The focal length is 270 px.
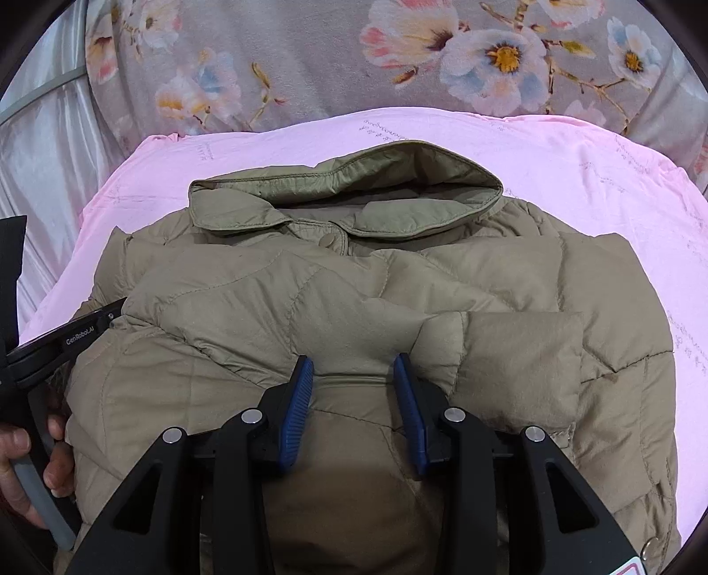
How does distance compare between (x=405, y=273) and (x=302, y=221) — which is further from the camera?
(x=302, y=221)

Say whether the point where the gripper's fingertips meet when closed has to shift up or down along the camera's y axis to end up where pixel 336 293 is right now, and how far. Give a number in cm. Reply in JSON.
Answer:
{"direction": "up", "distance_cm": 3.8}

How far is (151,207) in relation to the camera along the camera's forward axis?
0.337 m

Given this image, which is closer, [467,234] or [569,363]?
[569,363]

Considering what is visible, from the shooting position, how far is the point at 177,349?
110 mm

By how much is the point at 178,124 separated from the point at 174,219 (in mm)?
505

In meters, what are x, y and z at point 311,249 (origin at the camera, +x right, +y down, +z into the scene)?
(-0.025, -0.026, 0.150)

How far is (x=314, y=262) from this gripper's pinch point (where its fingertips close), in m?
0.057

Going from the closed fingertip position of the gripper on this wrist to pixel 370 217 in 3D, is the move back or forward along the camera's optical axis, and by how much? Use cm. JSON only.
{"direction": "forward", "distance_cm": 4.2}

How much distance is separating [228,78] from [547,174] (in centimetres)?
61.0

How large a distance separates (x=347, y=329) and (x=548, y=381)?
0.080m

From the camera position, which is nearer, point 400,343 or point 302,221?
point 400,343

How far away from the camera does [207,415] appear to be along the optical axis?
8.6 centimetres

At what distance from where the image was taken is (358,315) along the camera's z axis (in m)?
0.108

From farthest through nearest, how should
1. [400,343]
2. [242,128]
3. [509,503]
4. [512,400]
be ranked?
[242,128] > [400,343] > [512,400] > [509,503]

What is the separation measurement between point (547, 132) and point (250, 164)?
1.730ft

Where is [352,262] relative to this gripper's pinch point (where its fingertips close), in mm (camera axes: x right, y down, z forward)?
(-3, -54, 9)

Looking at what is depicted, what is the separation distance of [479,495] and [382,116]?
1.605 ft

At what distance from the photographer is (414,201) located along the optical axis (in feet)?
0.543

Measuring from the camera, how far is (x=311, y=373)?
0.103m

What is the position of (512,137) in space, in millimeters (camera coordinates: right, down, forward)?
(244, -248, 325)

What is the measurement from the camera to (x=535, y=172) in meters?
0.254

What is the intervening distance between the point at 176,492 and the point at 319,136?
18.30 inches

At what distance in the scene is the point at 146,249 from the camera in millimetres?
196

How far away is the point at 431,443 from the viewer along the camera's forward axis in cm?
6.4

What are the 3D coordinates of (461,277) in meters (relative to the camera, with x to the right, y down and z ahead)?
(0.051, -0.009, 0.127)

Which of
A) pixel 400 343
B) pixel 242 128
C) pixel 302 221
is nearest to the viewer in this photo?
pixel 400 343
